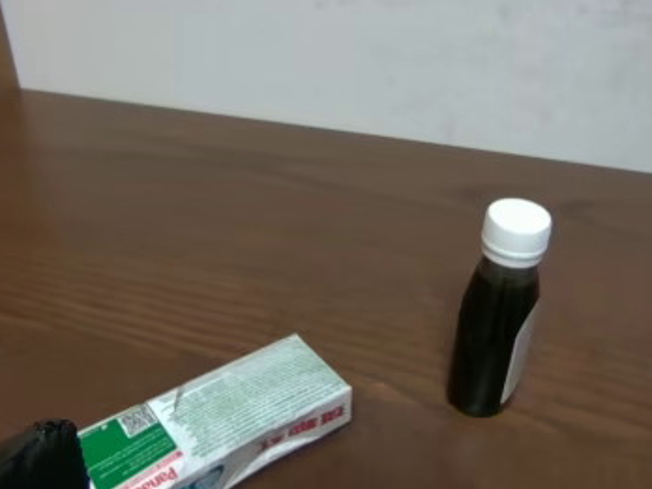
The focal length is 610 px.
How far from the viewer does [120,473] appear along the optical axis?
253 mm

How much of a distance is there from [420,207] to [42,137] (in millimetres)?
379

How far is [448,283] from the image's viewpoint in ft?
1.37

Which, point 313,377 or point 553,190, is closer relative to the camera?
point 313,377

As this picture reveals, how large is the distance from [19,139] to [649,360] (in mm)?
576

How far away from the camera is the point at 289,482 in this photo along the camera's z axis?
0.28 meters

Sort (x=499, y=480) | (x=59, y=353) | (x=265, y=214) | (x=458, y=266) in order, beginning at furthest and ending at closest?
(x=265, y=214)
(x=458, y=266)
(x=59, y=353)
(x=499, y=480)

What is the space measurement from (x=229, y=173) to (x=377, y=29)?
0.635 ft

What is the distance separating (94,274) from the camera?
1.376 ft

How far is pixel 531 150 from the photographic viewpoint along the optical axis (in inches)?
22.97

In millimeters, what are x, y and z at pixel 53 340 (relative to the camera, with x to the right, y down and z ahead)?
(-158, 55, 363)

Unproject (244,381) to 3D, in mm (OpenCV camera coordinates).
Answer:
(-39, 65, 296)

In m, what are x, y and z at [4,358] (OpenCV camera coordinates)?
(-0.180, 0.064, 0.351)

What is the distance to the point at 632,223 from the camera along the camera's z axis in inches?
19.19

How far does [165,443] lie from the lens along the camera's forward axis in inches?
10.38

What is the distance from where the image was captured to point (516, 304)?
0.28 m

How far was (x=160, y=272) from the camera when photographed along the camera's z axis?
422 mm

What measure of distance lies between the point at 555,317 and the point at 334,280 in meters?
0.15

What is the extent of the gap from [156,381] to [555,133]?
16.82 inches

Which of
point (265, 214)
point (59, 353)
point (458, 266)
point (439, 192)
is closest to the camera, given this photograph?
point (59, 353)

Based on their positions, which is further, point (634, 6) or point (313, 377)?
point (634, 6)

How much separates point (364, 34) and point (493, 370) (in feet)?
1.25

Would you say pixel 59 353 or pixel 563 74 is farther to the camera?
pixel 563 74
